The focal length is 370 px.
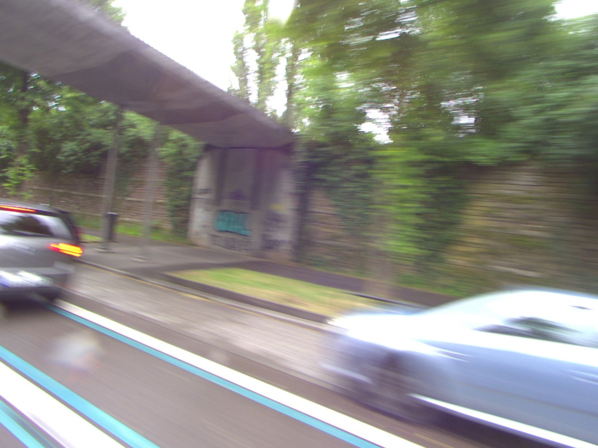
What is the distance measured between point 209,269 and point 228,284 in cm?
289

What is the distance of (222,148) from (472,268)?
35.5 ft

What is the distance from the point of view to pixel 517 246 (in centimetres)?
1071

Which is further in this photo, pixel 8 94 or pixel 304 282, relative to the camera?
pixel 8 94

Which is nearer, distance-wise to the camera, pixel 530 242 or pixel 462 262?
pixel 530 242

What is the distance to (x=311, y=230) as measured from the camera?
44.9ft

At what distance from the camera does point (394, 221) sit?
7343 mm

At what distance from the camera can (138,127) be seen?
18.8m

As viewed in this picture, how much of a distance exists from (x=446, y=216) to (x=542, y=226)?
2534 mm

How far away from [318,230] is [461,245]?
499cm

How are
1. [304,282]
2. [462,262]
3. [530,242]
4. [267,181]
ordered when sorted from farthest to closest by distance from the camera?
[267,181] → [462,262] → [530,242] → [304,282]

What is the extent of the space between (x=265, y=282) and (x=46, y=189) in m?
23.4

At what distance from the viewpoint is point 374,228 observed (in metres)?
12.9

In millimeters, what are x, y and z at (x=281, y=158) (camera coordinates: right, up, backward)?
(-707, 2501, -14674)

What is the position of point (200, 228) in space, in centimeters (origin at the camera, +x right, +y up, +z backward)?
(-455, -20, -1681)

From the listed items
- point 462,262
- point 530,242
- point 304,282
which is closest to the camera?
point 304,282

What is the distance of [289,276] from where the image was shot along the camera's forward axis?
11.1m

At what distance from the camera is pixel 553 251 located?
1030cm

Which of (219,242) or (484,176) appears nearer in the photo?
(484,176)

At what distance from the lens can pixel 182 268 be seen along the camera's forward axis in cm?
1035

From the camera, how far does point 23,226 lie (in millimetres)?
6046

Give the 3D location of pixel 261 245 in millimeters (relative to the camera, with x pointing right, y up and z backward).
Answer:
(-1521, -826, -14798)

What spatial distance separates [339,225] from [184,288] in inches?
273
